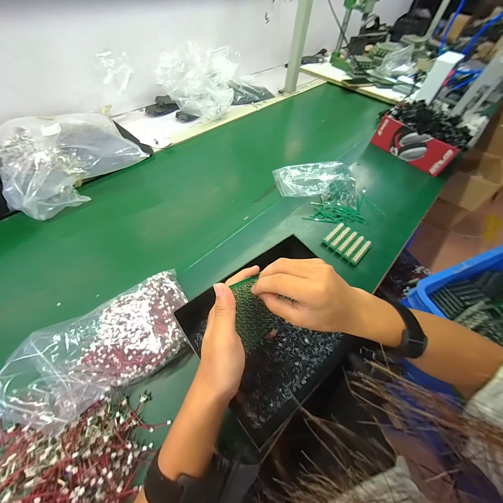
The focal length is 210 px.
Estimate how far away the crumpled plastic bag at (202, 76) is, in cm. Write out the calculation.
Edges: (155, 73), (235, 73)
Physical span ≈ 28.9 cm
Span in pixels = 235 - 155 = 80 px
Depth = focal length × physical span / span in pixels = 210 × 28.9 / 80 = 75.9 cm
